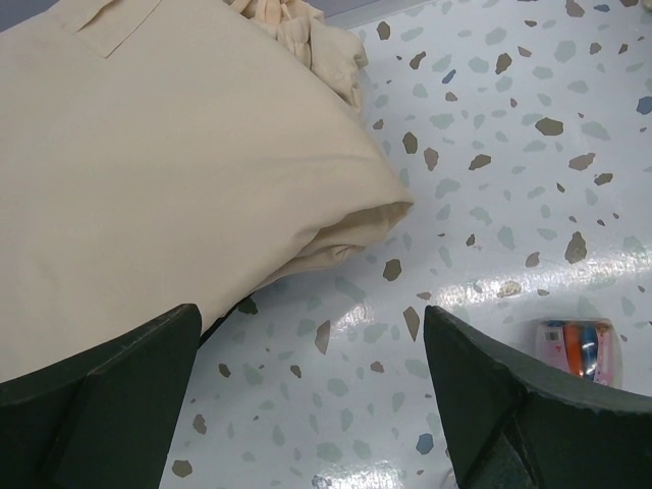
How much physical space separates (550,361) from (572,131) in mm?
185

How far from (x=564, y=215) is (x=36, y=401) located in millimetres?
338

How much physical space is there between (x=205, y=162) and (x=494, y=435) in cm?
19.3

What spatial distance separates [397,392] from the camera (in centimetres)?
31.0

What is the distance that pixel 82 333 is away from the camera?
201 mm

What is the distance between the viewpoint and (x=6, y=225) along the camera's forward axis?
0.224 metres

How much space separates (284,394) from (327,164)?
20.7 cm

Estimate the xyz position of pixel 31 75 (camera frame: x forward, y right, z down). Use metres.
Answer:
(0.261, -0.200, -0.114)

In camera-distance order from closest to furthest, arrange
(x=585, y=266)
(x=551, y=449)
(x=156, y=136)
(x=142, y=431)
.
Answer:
1. (x=551, y=449)
2. (x=142, y=431)
3. (x=156, y=136)
4. (x=585, y=266)

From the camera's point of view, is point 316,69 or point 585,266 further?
point 585,266

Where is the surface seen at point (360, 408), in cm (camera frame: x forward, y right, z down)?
(31.4, 2.2, 12.7)

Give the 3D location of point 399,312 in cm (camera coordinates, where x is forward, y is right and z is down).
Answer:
(32.2, 5.4, 5.2)

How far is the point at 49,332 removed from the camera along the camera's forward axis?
210 millimetres

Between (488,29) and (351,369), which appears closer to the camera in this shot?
(351,369)

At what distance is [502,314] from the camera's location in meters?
0.304

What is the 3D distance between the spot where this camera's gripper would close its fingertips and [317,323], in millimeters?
191

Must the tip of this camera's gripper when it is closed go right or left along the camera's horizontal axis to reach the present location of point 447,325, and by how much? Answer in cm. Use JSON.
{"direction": "right", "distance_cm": 4.3}

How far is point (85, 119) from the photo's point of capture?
0.784 feet

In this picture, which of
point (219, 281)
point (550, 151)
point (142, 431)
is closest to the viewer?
point (142, 431)

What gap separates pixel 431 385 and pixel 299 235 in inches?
7.11

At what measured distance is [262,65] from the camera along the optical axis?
0.236 meters

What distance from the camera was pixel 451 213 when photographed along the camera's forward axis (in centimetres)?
32.7

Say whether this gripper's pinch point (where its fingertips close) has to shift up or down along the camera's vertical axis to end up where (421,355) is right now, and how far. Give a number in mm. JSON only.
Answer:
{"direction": "down", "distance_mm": 60}

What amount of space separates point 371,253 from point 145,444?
0.251m

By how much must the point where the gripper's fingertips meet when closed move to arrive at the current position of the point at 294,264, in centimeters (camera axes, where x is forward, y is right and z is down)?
(8.1, -1.3, -1.5)

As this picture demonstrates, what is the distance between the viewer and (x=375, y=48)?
37.3 centimetres

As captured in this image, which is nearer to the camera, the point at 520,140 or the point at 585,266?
the point at 585,266
